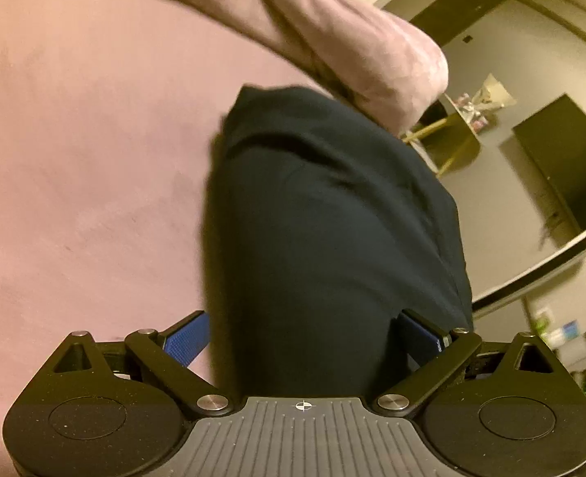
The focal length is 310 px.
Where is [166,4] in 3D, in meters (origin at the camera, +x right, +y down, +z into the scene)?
(-0.220, -0.398, 0.377)

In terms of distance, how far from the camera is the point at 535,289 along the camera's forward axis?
123.8cm

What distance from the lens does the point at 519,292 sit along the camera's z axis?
1.180 metres

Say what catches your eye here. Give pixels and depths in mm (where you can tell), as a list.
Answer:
- bunched pink duvet [334, 38]: 490 mm
- dark navy garment [326, 223]
- pink bed [76, 173]: 172 mm
- small yellow side table [453, 141]: 1980 mm
- dark screen [575, 169]

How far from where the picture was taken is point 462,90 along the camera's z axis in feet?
6.789

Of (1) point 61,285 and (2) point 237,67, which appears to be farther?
(2) point 237,67

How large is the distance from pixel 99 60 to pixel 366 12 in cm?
54.2

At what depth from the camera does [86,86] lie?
20.9cm

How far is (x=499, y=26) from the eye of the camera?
182.4cm

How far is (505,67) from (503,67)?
2.7cm

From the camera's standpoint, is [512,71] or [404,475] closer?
[404,475]

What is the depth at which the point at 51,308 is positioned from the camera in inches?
4.88

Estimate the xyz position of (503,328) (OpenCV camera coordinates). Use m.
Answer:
(0.926, 0.399, 1.082)

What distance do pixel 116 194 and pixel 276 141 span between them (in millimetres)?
121

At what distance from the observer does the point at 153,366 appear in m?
0.074

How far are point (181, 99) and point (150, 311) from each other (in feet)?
0.733

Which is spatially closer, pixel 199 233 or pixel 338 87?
pixel 199 233

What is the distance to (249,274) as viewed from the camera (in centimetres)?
17.2
